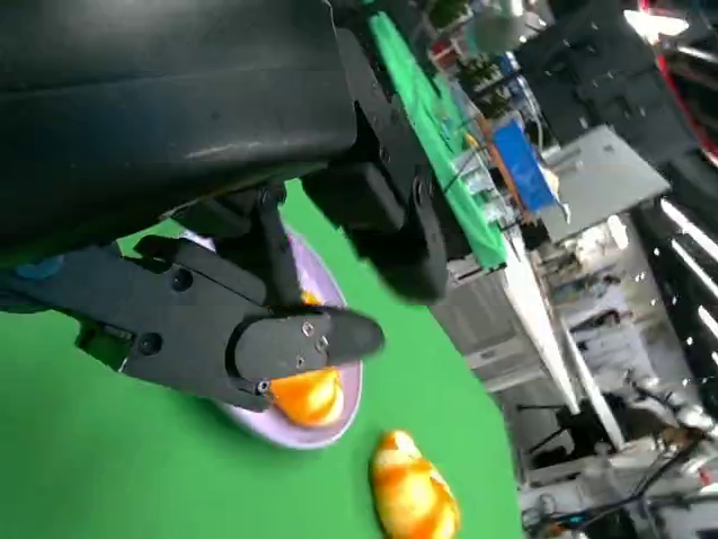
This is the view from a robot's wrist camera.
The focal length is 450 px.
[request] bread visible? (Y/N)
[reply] Y
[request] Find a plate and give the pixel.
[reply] (301, 433)
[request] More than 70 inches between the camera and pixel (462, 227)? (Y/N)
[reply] N
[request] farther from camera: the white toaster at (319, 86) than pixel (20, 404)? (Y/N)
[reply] I don't see any white toaster in this image.
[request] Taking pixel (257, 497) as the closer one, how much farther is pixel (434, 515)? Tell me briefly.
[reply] 3.3 inches, approximately.
